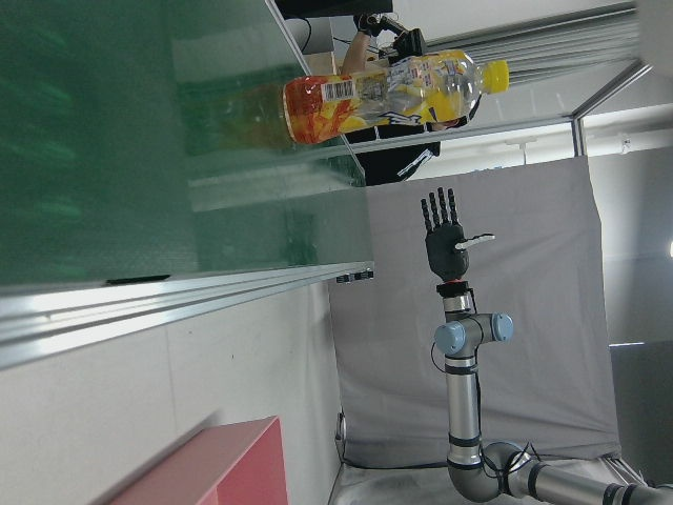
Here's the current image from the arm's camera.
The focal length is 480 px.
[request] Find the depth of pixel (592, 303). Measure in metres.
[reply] around 1.624 metres
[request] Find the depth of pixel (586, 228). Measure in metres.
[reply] around 1.627 metres
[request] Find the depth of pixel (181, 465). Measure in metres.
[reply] around 0.532 metres
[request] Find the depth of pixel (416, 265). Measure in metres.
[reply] around 1.702 metres
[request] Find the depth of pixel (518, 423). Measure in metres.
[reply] around 1.652 metres
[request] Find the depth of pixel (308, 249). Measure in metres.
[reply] around 0.526 metres
